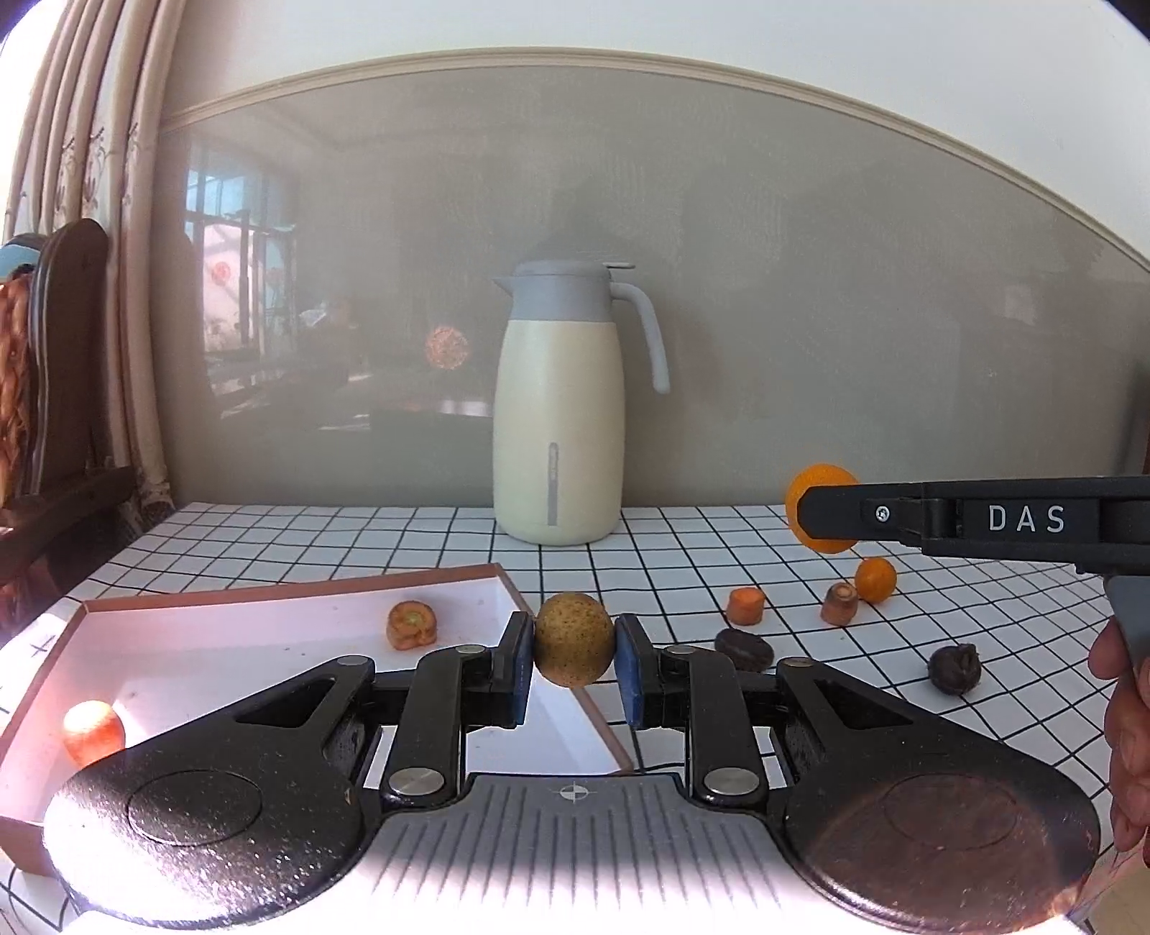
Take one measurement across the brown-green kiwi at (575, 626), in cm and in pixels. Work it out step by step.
Actual size ≈ 2.6 cm
Opposite edges: (575, 592), (575, 688)
Size in the image = 688 − 592 = 96 px
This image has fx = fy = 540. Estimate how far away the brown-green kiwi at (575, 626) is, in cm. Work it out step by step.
Depth = focal length × actual size ÷ size in the image = 540 × 2.6 ÷ 96 = 14.6 cm
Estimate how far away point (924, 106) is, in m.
0.52
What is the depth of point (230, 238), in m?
0.52
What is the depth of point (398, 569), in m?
0.47
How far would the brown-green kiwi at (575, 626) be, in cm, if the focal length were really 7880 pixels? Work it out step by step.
Depth = focal length × actual size ÷ size in the image = 7880 × 2.6 ÷ 96 = 213.4 cm
